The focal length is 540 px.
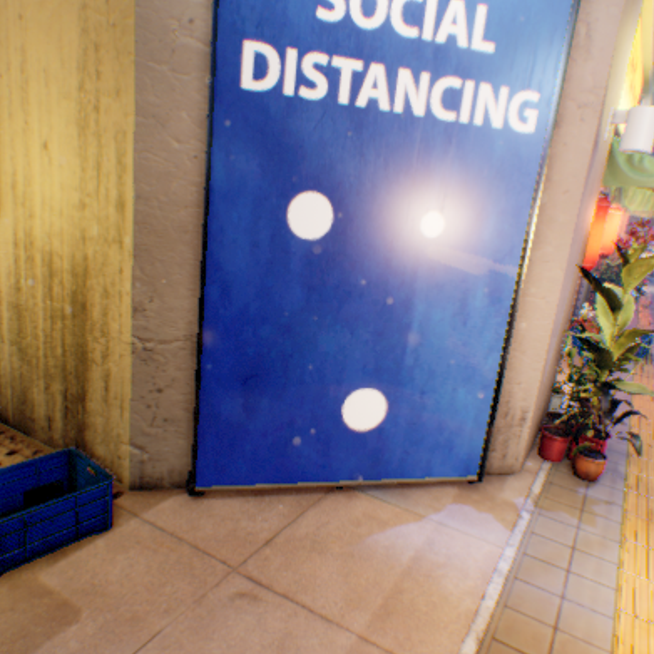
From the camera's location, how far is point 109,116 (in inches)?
153

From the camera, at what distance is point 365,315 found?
4348 millimetres

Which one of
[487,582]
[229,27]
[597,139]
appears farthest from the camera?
[597,139]

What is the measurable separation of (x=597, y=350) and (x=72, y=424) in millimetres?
5057

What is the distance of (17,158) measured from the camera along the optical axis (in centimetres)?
450

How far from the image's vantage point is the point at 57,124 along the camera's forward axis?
4177 millimetres

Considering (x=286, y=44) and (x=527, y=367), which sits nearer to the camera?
(x=286, y=44)

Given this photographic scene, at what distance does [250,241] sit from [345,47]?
151 centimetres

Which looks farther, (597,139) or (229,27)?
(597,139)

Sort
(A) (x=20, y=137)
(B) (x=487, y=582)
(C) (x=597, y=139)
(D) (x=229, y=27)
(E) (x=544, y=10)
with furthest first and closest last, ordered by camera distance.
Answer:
(C) (x=597, y=139)
(A) (x=20, y=137)
(E) (x=544, y=10)
(B) (x=487, y=582)
(D) (x=229, y=27)

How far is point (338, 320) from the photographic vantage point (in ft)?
14.1

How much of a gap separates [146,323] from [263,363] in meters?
0.95

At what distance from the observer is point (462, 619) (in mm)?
3437

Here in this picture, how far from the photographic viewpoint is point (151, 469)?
4.46 metres

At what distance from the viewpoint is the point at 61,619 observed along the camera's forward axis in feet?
10.1

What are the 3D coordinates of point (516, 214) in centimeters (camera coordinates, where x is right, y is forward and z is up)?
(156, 446, 92)

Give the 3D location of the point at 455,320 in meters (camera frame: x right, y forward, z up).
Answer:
(1.10, 4.57, 0.05)

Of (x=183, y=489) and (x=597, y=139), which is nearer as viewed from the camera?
(x=183, y=489)

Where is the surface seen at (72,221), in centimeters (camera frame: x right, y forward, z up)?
(-203, 427, 83)

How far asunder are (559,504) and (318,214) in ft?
11.4

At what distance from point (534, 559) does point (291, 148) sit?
3617mm

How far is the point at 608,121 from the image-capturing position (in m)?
5.45

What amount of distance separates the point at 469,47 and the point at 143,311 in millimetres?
3143
